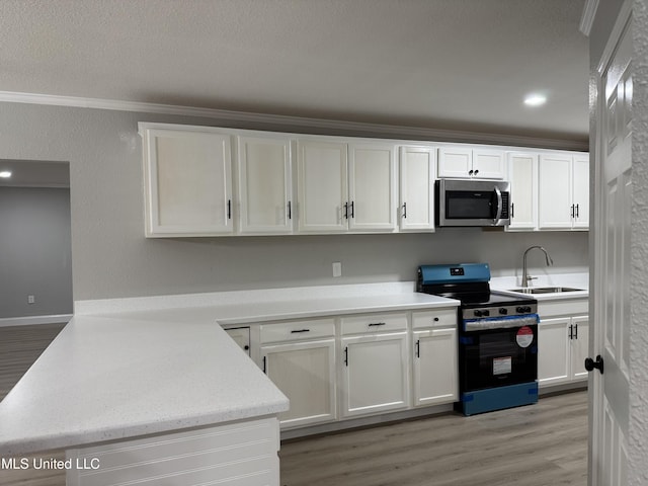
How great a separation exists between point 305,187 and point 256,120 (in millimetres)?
677

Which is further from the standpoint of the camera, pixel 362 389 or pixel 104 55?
pixel 362 389

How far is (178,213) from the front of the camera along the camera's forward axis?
2.99m

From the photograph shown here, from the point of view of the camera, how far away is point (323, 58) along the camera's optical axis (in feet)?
7.78

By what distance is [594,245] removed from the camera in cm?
171

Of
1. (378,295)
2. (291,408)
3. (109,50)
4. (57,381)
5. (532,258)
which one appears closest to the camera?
(57,381)

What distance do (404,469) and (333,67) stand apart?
240 centimetres

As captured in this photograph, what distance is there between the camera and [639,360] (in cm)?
41

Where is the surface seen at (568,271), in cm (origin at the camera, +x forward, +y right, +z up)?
(468, 257, -30)

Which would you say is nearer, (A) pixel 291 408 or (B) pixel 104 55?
(B) pixel 104 55

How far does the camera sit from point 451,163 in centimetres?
374

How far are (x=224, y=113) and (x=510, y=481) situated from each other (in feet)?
10.0

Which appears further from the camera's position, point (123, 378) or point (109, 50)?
point (109, 50)

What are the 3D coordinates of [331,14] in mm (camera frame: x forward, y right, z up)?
(1899, 32, 973)

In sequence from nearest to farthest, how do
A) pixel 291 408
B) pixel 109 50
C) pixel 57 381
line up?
pixel 57 381
pixel 109 50
pixel 291 408

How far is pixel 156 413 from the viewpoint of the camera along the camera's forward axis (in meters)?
1.28

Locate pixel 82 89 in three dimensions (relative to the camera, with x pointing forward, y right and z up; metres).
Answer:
(2.81, -1.52, 0.97)

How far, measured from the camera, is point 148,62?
238 cm

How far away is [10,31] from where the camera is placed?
201 cm

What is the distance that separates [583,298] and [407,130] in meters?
2.15

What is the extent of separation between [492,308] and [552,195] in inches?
54.3

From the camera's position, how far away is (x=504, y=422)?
3.34 meters

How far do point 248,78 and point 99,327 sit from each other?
171 cm
